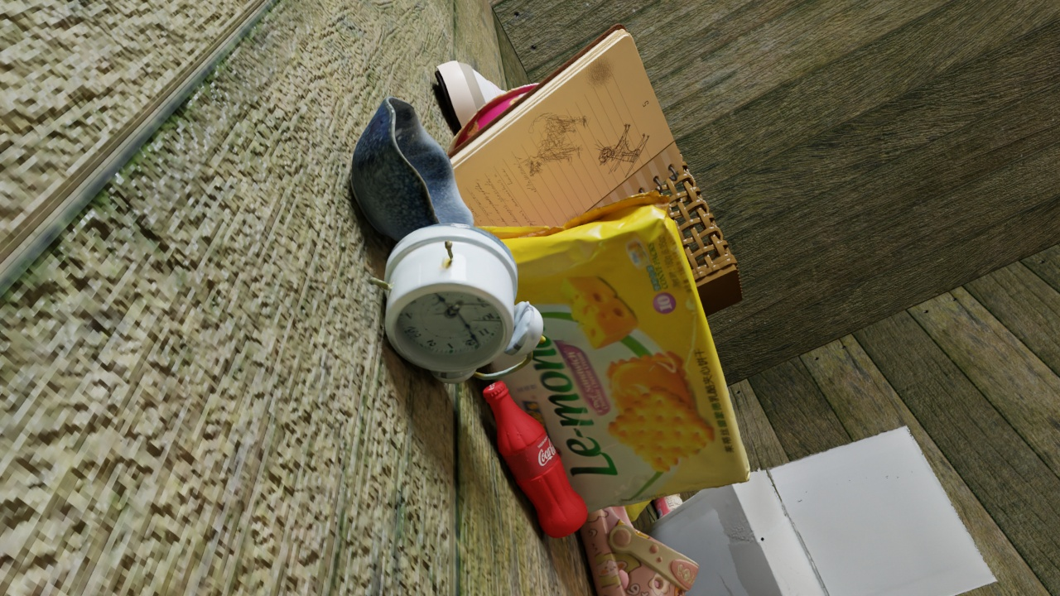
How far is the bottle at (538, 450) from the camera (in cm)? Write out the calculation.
Edge pixels: (489, 384), (572, 533)
Real span ≈ 12.3 cm
Span in the image = √((572 - 489)² + (533 - 384)²) = 171 px
Focal length ≈ 760 px
Distance from the camera = focal length × real span / span in the image = 760 × 12.3 / 171 = 54.7 cm
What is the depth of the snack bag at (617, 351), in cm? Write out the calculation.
Edge pixels: (576, 217), (656, 498)
Real span ≈ 21.7 cm
Span in the image = √((656 - 576)² + (498 - 217)²) = 292 px
Distance from the camera = focal length × real span / span in the image = 760 × 21.7 / 292 = 56.5 cm
